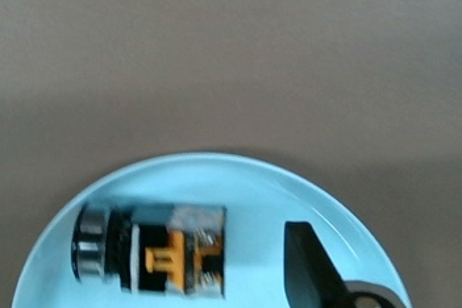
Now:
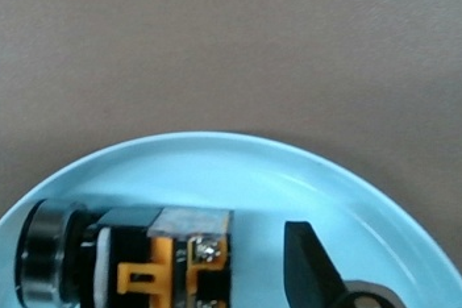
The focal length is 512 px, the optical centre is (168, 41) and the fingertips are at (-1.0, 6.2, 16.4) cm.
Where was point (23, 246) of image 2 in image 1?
[77, 237]
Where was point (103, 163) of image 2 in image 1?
[128, 175]
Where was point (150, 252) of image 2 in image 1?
[168, 241]
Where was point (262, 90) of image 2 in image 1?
[247, 117]
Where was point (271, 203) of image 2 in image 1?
[252, 200]
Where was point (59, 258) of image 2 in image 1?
[103, 245]
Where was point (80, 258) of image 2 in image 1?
[119, 246]
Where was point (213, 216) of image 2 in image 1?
[211, 213]
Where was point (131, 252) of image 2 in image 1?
[154, 241]
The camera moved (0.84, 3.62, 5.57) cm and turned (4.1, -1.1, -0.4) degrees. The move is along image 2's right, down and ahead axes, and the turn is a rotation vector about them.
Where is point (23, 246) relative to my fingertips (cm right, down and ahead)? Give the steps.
Same point in image 1: (77, 237)
Lens distortion: small
With the camera's turn undone = (77, 237) rotated by (-4.1, 1.1, 0.4) degrees = (83, 279)
Shift in x = 83 - 23 = 60 px
Pixels from centre = 83 - 168 = -85 px
Depth = (focal length × move right - pixels from centre × move ahead) / shift = (512 × 0.84 - (-85) × 5.57) / 60 = (430.08 - (-473.45)) / 60 = 903.53 / 60 = 15.1 cm
Right of the camera = (x - centre x) × depth / focal length = (23 - 168) × 15.1 / 512 = -4.3 cm
Down from the camera = (y - centre y) × depth / focal length = (246 - 41) × 15.1 / 512 = 6.0 cm
From the fingertips = (right, down, depth) - fingertips = (-4.3, 6.0, 15.1) - (-1.0, 6.2, 16.4) = (-3.3, -0.2, -1.3) cm
Between the fingers? maybe
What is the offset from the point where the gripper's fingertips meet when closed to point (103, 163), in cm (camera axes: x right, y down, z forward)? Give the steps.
Same point in image 1: (128, 175)
Lens distortion: small
With the camera's turn undone = (128, 175) rotated by (-4.1, 1.1, 0.4) degrees = (136, 214)
Shift in y = 214 - 163 = 51 px
Pixels from centre = 214 - 41 = 173 px
Depth = (focal length × move down - pixels from centre × move ahead) / shift = (512 × 3.62 - 173 × 5.57) / 51 = (1853.44 - 963.61) / 51 = 889.83 / 51 = 17.4 cm
Right of the camera = (x - centre x) × depth / focal length = (103 - 168) × 17.4 / 512 = -2.2 cm
Down from the camera = (y - centre y) × depth / focal length = (163 - 41) × 17.4 / 512 = 4.1 cm
From the fingertips = (right, down, depth) - fingertips = (-2.2, 4.1, 17.4) - (-1.0, 6.2, 16.4) = (-1.2, -2.1, 1.0) cm
Between the fingers? no
